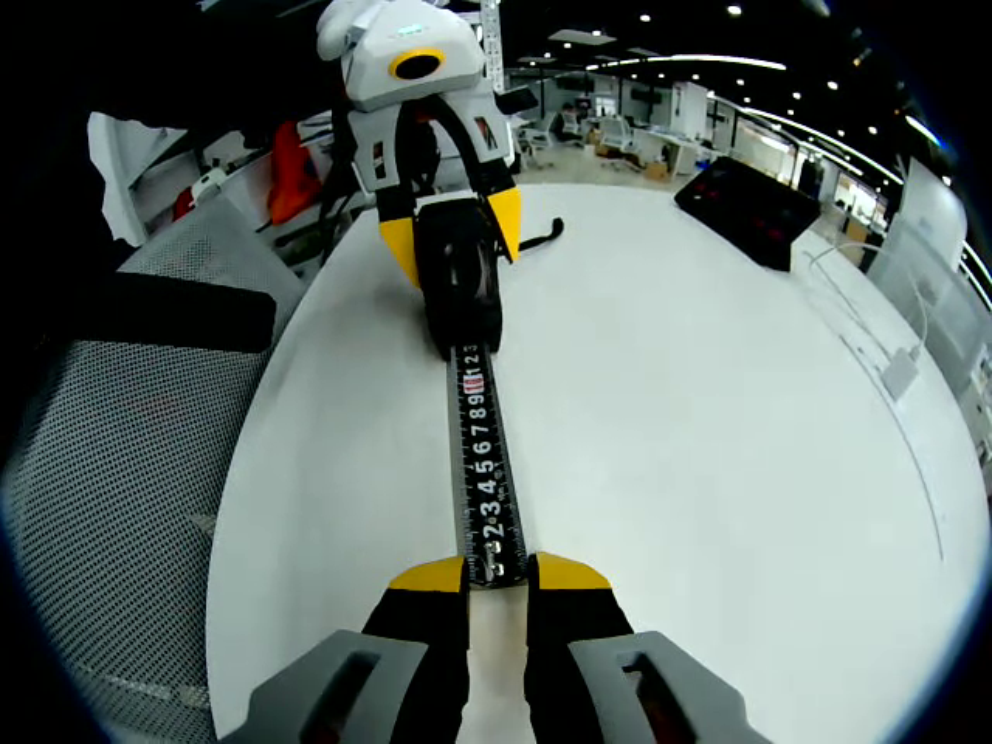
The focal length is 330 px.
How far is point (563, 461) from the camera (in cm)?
15.0
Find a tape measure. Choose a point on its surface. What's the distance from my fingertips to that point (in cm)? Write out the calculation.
Where the fingertips would meet: pixel (508, 544), depth ≈ 12.5 cm
Tape measure: pixel (493, 546), depth ≈ 11.7 cm
Ahead = object depth - fingertip depth = 11.7 - 12.5 = -0.8 cm
Right of the fingertips ≈ -0.6 cm
Down from the fingertips ≈ -0.3 cm
Distance = √(ahead² + right² + down²) = √((-0.8)² + (-0.6)² + (-0.3)²) = 1.0 cm
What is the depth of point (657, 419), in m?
0.160
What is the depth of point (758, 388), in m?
0.166
